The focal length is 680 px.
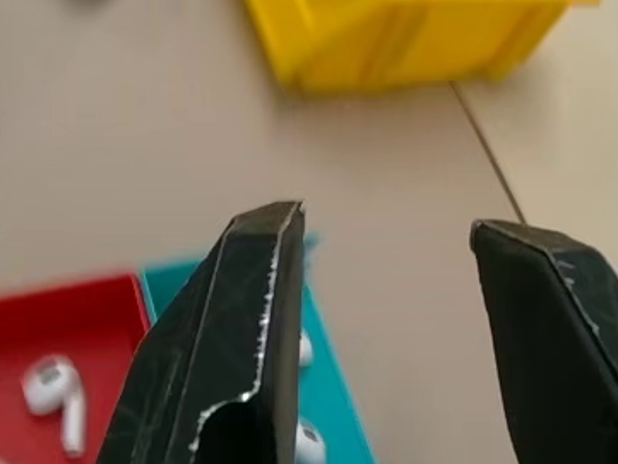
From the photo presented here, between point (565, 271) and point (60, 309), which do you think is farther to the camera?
point (60, 309)

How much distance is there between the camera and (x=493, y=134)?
37.5 centimetres

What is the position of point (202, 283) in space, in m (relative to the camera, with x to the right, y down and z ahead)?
(-0.011, 0.005, 0.072)

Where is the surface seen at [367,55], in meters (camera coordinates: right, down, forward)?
(0.027, -0.082, 0.306)

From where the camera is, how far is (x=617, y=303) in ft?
0.220

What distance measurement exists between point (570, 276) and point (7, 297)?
0.197 m

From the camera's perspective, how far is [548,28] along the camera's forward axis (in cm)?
34.2

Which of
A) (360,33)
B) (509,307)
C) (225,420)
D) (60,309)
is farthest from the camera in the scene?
(360,33)

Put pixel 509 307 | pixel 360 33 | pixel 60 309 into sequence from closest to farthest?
pixel 509 307 < pixel 60 309 < pixel 360 33

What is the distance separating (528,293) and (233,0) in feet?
1.048

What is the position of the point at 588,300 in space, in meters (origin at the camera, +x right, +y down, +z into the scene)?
(0.028, 0.007, 0.068)

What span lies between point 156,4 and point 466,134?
0.583ft

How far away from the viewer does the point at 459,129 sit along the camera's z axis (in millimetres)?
369

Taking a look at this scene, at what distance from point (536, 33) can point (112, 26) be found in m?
0.215

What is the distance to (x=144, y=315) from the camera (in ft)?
0.775

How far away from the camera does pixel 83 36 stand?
31.9 centimetres

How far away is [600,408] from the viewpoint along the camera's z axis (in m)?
0.062

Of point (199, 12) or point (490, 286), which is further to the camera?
point (199, 12)

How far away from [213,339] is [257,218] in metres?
0.024

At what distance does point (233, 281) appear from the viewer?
0.071m

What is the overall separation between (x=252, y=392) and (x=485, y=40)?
12.12 inches

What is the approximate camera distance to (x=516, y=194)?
1.172 feet
